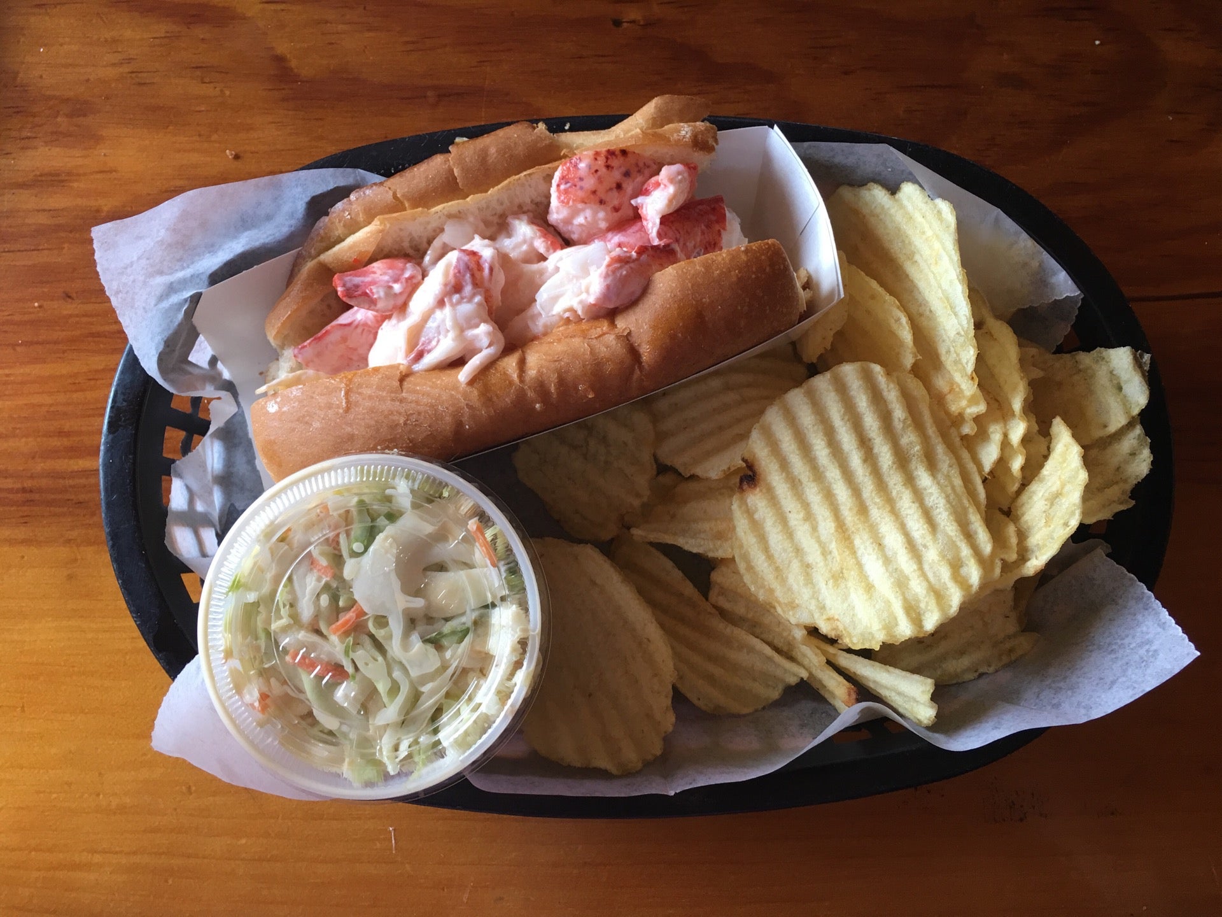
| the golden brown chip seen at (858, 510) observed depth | 232 millimetres |
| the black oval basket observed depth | 230 millimetres |
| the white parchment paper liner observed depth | 239 millimetres |
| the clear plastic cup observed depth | 202 millimetres |
